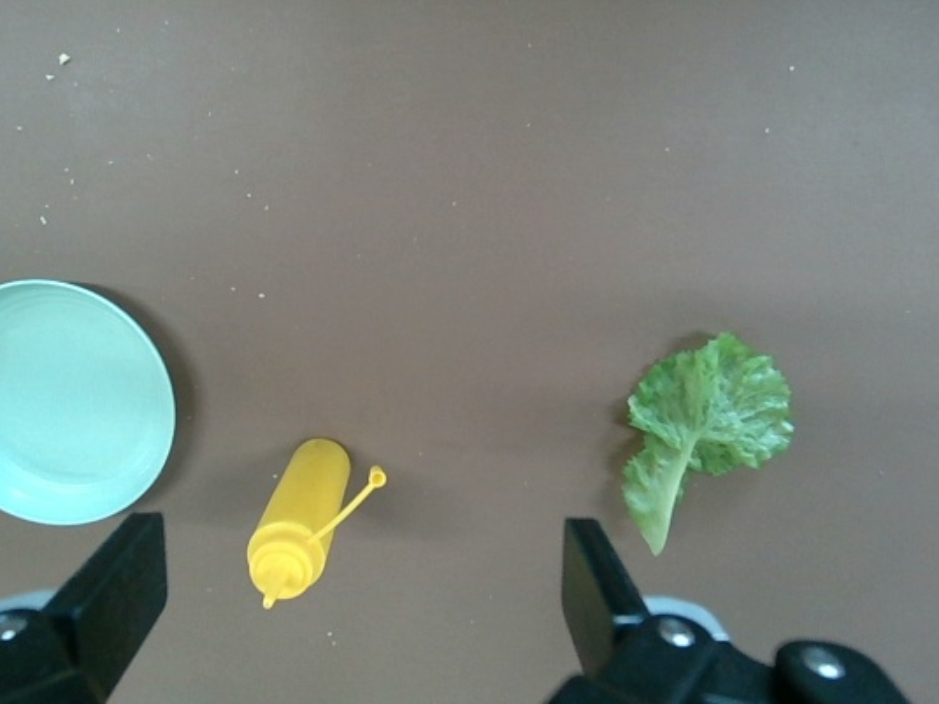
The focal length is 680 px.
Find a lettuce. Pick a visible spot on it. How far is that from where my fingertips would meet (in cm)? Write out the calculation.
Where the fingertips would meet: at (370, 533), depth ≈ 16.4 cm
Lettuce: at (709, 406), depth ≈ 50.9 cm
Ahead = object depth − fingertip depth = 50.9 − 16.4 = 34.5 cm
Right of the fingertips ≈ 23.2 cm
Down from the fingertips ≈ 3.1 cm
Total distance = √(ahead² + right² + down²) = √(34.5² + 23.2² + 3.1²) = 41.7 cm
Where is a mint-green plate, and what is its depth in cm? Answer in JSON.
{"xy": [46, 383], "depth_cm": 54.2}
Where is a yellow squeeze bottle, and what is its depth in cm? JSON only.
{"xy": [288, 550], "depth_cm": 39.9}
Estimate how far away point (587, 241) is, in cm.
51.0
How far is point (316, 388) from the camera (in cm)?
53.8
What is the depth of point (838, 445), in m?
0.528
